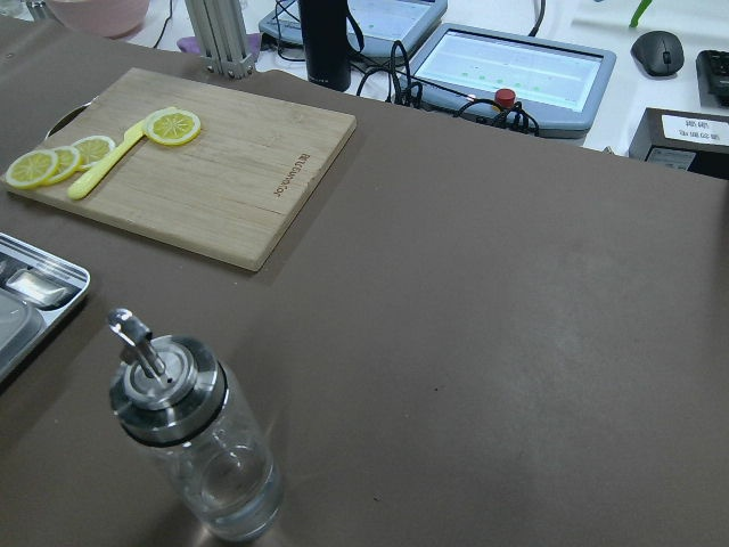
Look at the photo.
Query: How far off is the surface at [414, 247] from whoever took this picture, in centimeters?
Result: Approximately 51.1 cm.
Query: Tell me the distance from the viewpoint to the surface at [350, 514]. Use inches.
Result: 14.3 in or so.
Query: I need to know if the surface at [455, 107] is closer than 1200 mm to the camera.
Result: yes
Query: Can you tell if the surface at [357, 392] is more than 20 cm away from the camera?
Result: yes
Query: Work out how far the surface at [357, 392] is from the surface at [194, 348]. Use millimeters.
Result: Estimated: 189 mm.
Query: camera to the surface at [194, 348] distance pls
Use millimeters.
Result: I'd say 257 mm.
